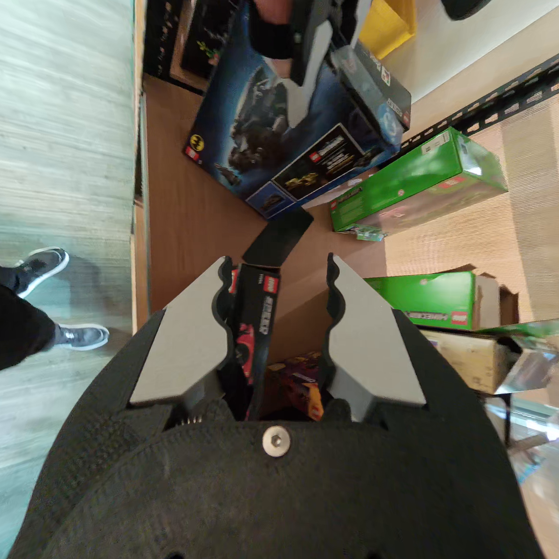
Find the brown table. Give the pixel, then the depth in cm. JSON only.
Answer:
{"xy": [187, 211], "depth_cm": 38.4}

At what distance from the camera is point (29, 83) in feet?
3.80

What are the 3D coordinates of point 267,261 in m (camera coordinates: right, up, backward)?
(-0.023, 0.035, -0.462)

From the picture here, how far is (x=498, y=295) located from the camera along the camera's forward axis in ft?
1.18

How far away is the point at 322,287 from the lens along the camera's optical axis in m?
0.54

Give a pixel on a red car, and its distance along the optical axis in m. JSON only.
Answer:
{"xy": [257, 317], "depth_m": 0.284}

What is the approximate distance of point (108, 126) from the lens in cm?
132.7

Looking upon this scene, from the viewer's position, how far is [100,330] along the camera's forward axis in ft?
3.94

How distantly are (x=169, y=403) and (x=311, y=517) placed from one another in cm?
4.1

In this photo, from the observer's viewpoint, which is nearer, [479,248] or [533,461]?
[533,461]

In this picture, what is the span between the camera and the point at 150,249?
35.2cm

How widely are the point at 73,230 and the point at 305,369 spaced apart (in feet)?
4.71

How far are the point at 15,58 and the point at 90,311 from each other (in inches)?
50.31

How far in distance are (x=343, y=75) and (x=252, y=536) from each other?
29.0 centimetres

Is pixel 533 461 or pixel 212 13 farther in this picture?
pixel 533 461

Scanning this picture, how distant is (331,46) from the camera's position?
20.2 cm

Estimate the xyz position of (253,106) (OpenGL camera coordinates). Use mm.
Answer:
(-29, 196, -266)

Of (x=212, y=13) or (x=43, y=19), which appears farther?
(x=43, y=19)

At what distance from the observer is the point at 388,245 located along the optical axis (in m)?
0.69
